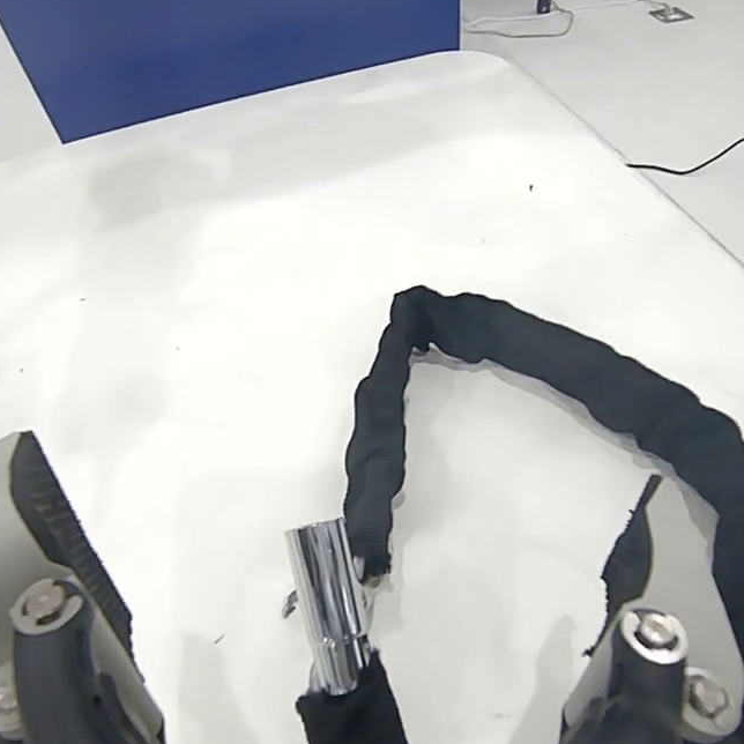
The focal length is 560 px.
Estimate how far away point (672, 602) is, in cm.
9.1
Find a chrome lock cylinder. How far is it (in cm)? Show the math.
Location: (330, 608)
Opposite edges: (310, 523), (351, 691)
Apparent span = √((351 - 310)² + (691 - 523)²) = 173 px
Physical span ≈ 5.0 cm
Distance = focal length × physical span / apparent span = 560 × 5.0 / 173 = 16.2 cm
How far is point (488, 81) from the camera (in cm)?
42.9
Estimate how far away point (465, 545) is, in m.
0.203
